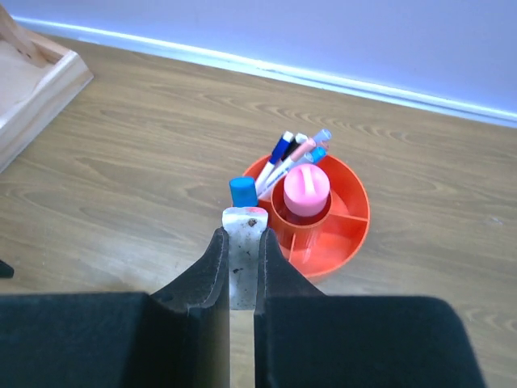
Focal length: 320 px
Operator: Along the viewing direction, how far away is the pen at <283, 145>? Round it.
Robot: Approx. 14 inches.
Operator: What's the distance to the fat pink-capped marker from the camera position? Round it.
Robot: Approx. 11 inches.
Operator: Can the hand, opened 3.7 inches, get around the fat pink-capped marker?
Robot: Yes.
